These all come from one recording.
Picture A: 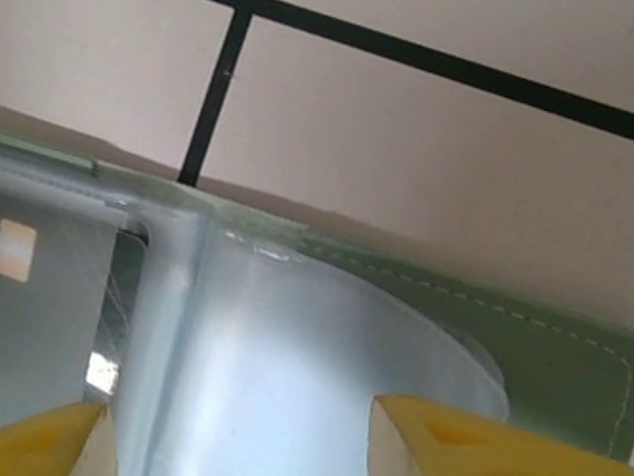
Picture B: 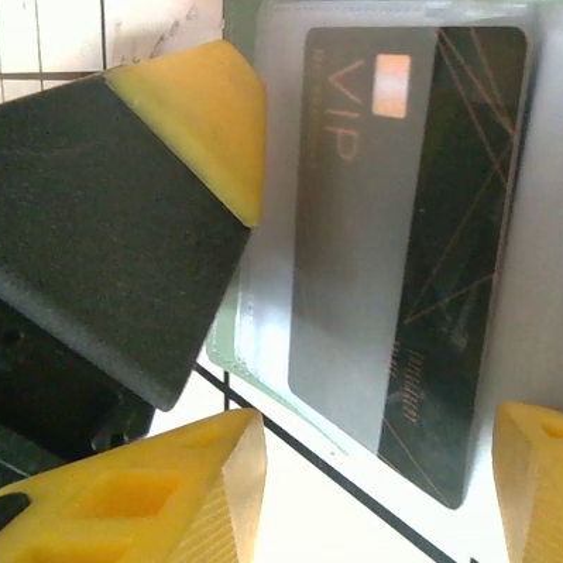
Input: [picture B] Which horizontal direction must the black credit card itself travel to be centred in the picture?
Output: left
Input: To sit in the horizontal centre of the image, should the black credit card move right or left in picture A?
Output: right
